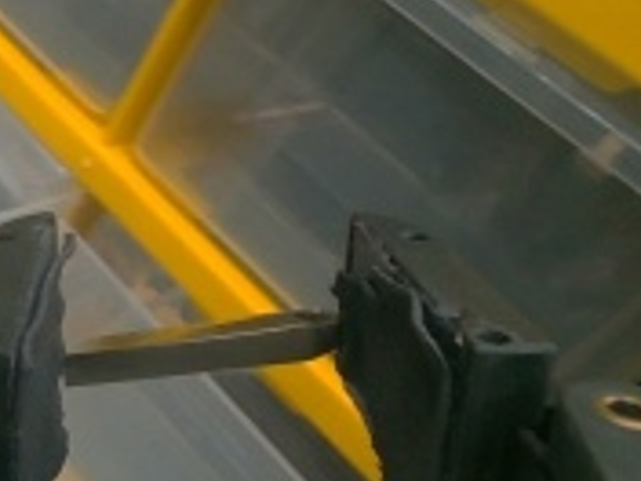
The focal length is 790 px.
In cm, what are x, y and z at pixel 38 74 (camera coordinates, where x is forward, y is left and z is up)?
(19.9, 7.4, 4.4)

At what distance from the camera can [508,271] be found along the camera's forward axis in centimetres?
16.4

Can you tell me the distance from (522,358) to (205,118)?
12.3 centimetres

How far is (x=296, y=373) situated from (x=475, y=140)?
0.06 m

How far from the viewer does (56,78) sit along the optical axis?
0.648 ft

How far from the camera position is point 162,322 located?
0.19 metres

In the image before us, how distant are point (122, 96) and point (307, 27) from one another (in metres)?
0.05

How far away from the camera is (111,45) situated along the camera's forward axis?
0.19 meters

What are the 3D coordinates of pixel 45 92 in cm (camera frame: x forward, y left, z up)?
(19.6, 7.1, 3.8)

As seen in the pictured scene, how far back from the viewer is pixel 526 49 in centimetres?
14.2

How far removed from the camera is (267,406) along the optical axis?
19.3 cm

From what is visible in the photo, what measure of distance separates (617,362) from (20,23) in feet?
0.52

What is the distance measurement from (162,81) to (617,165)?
98 millimetres

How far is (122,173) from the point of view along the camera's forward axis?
0.19 metres

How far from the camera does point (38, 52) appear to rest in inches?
7.81

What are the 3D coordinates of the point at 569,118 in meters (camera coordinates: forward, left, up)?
(0.141, -0.039, 0.020)

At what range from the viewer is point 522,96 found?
14.3 centimetres
